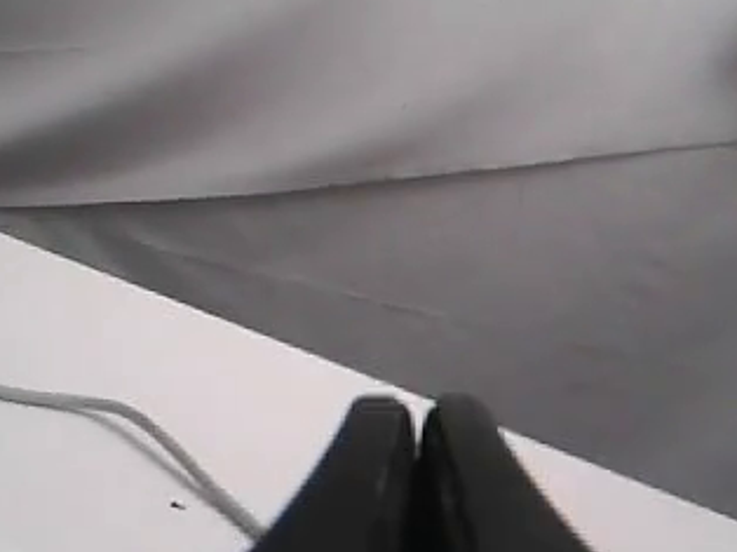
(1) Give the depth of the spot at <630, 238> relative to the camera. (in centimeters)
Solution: Approximately 115.6 centimeters
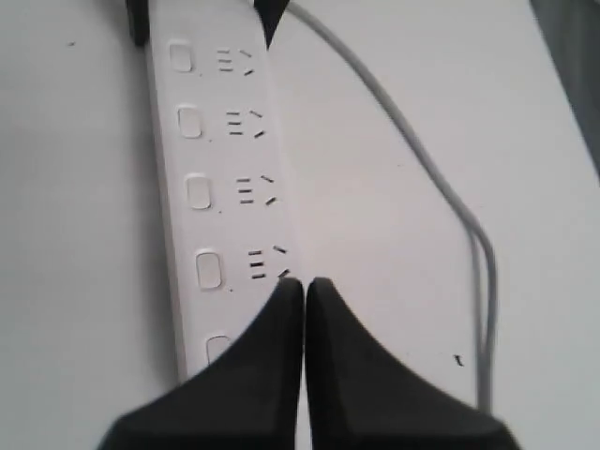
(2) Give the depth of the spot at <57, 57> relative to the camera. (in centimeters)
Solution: Approximately 27.0 centimeters
